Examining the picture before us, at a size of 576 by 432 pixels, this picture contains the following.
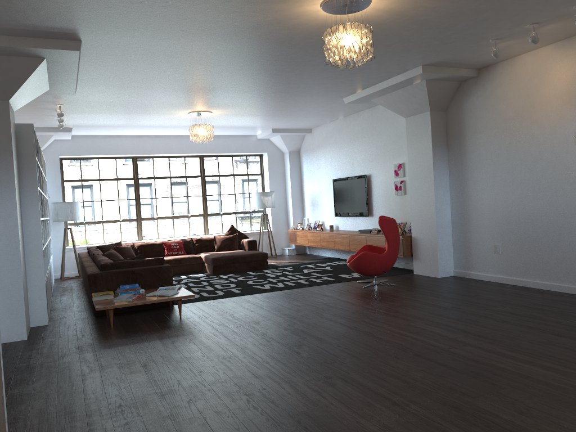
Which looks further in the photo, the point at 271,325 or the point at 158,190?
the point at 158,190

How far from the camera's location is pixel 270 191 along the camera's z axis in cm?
1174

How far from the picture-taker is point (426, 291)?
6607 millimetres

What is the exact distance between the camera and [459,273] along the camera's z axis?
300 inches

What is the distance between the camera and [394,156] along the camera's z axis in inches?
351

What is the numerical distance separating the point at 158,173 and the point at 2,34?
281 inches

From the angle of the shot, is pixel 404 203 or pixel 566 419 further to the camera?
pixel 404 203

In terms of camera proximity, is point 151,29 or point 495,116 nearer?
point 151,29

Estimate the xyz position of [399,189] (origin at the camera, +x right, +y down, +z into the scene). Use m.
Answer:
(1.97, -0.47, 8.80)

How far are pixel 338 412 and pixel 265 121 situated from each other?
7927mm

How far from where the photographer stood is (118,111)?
27.5ft

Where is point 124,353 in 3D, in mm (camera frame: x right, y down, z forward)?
(-1504, 1262, 4577)

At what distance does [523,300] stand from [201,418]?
424 centimetres

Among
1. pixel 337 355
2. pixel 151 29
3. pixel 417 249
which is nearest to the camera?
pixel 337 355

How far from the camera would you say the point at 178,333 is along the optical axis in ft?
17.1

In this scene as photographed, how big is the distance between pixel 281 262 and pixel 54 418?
307 inches

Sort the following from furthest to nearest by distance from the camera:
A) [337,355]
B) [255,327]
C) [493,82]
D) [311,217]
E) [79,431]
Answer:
[311,217]
[493,82]
[255,327]
[337,355]
[79,431]

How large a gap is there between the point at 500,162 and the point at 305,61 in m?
3.00

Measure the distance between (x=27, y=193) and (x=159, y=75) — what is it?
7.01 ft

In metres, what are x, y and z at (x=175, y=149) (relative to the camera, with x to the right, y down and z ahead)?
(-2.59, -1.52, 11.45)

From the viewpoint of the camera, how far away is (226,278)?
8.86 meters

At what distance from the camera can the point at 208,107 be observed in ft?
27.8

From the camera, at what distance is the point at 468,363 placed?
12.3 ft
